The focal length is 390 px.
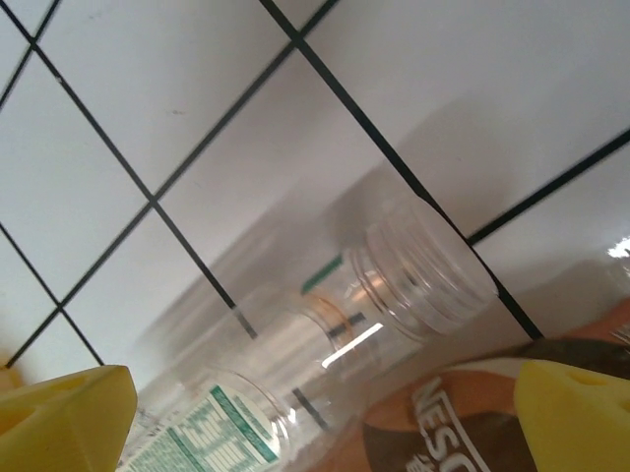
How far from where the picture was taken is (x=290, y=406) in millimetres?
121

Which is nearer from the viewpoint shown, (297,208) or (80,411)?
(80,411)

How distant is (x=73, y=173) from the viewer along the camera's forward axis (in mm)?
199

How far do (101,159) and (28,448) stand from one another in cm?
16.0

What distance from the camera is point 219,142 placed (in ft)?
0.548

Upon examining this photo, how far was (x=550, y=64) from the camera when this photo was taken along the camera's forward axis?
12.2cm

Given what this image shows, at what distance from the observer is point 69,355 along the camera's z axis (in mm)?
231

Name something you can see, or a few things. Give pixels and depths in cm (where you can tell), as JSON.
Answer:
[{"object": "clear green-and-white-label bottle", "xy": [413, 266]}, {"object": "brown-label bottle", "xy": [463, 424], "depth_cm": 10.7}]

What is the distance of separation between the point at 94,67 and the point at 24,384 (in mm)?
210

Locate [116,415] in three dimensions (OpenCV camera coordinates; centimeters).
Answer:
(-4.4, 3.9, 8.6)

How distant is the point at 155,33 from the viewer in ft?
0.545

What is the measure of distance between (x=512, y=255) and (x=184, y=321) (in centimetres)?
15.1

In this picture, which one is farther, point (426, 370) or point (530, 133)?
point (426, 370)

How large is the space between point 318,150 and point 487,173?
2.47 inches

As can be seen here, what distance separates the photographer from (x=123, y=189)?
19.0 centimetres

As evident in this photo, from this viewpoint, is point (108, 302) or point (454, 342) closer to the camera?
point (454, 342)

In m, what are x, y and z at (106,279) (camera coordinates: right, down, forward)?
(-0.112, 0.021, 0.207)

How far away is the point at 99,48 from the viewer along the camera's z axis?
0.178 metres
